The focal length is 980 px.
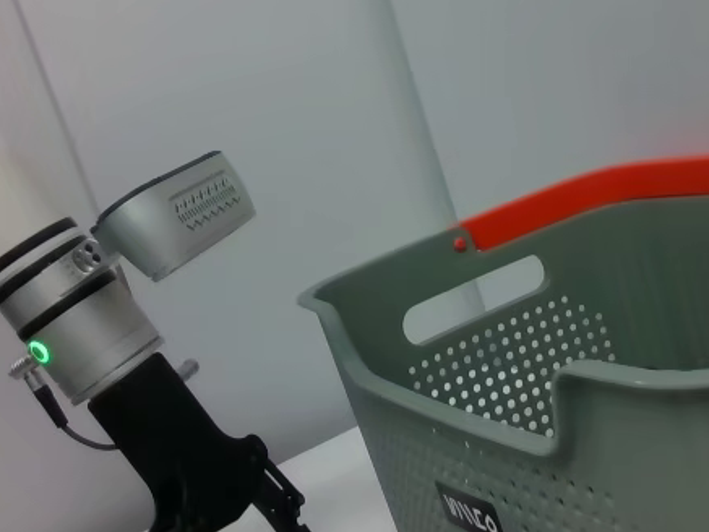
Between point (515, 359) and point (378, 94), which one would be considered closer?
point (515, 359)

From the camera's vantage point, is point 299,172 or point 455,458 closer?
point 455,458

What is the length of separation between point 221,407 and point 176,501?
35.7 cm

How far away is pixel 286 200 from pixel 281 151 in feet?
0.14

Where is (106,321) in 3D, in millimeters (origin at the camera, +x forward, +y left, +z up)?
(523, 128, -29)

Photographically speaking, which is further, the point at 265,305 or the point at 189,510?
the point at 265,305

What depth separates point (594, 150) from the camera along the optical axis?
68.9 centimetres

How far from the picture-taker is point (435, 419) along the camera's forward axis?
43.2cm

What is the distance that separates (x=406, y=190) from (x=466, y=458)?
20.55 inches

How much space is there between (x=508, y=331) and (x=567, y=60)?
0.652 ft

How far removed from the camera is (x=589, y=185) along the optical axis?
2.145 feet

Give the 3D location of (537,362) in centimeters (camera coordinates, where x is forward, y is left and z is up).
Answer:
(64.5, -12.1, -6.4)

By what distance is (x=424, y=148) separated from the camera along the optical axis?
0.93 m

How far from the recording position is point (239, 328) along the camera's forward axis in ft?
2.92

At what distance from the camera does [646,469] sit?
0.32m

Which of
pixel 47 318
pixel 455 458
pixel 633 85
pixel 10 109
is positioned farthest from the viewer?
pixel 10 109

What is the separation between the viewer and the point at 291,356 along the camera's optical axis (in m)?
0.91

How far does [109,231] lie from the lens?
536mm

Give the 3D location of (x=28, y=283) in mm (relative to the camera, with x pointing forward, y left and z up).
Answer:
(513, 164, -8)

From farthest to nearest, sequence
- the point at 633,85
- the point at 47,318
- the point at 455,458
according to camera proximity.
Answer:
the point at 633,85, the point at 47,318, the point at 455,458

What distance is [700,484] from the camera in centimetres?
30.8

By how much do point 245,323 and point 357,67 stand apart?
0.25 meters

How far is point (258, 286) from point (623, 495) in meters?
0.59
